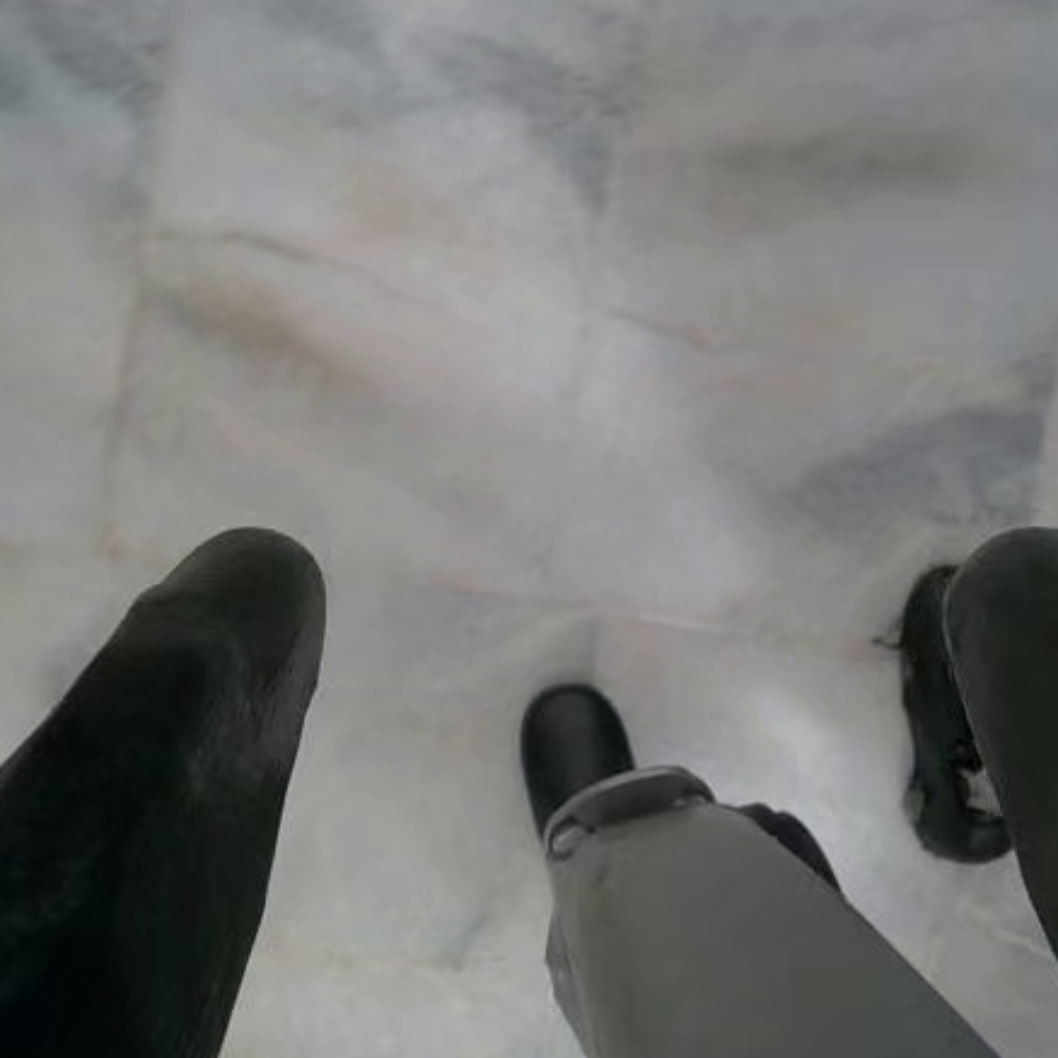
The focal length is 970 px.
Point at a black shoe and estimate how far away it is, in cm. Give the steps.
Pixel: (573, 728)
Endpoints: (525, 774), (614, 711)
Apparent size = √((614 - 525)² + (774 - 711)²) = 109 px
Physical size ≈ 6.5 cm
Distance from the camera = focal length · physical size / apparent size = 970 · 6.5 / 109 = 57.8 cm
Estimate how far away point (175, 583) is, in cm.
8.8
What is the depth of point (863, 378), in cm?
61.1
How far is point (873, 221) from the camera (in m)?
0.61
